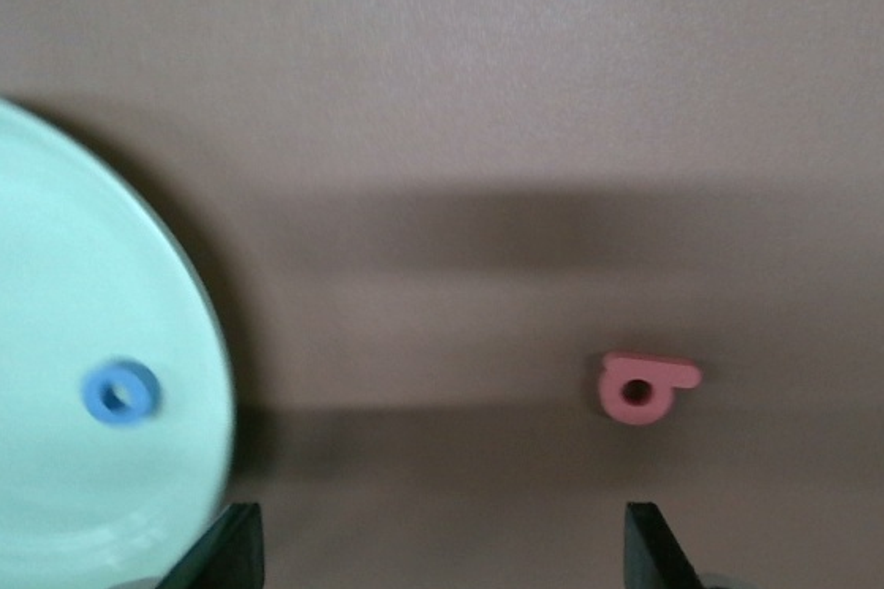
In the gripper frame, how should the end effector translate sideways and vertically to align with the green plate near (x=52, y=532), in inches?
6.3 in left, then 1.7 in down

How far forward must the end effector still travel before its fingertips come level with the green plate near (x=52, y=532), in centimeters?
7.1 cm

